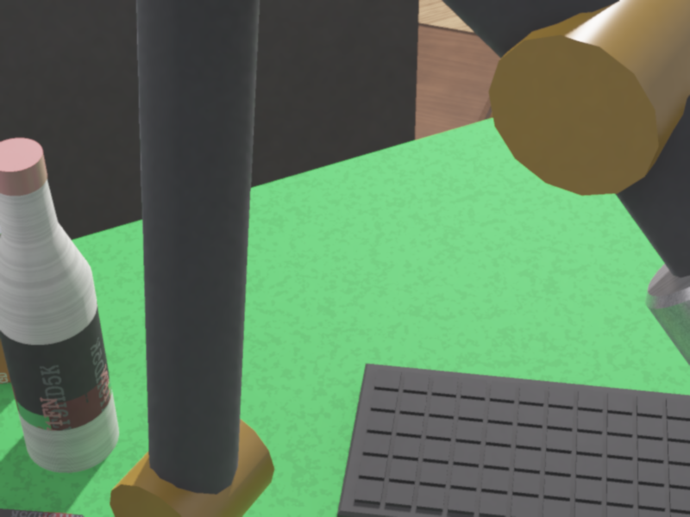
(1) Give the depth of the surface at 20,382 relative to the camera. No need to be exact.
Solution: 84 cm
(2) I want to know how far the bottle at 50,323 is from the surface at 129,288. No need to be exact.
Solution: 22 cm
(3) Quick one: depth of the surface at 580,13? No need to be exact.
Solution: 44 cm
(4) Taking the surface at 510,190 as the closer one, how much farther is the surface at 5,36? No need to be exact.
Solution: 20 cm
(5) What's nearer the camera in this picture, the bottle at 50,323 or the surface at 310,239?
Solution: the bottle at 50,323
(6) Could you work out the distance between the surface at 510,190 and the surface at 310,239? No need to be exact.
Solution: 17 cm
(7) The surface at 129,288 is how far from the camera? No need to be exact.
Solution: 102 cm
